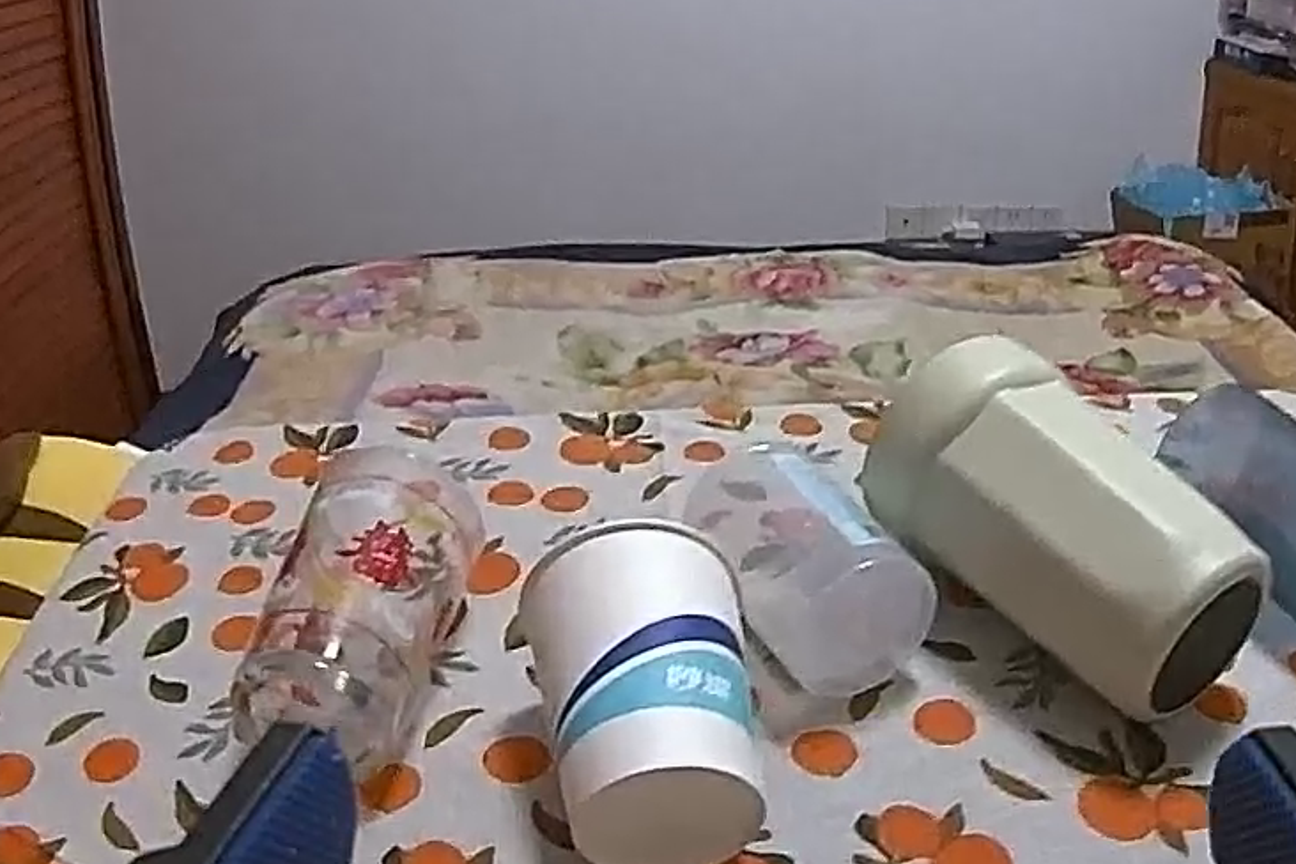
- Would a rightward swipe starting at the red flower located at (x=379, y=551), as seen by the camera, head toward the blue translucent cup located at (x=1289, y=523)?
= yes
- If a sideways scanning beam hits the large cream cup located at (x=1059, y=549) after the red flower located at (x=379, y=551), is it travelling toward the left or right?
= right
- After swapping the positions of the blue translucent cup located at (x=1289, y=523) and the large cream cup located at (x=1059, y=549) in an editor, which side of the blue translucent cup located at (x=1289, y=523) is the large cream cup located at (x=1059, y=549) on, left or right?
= right
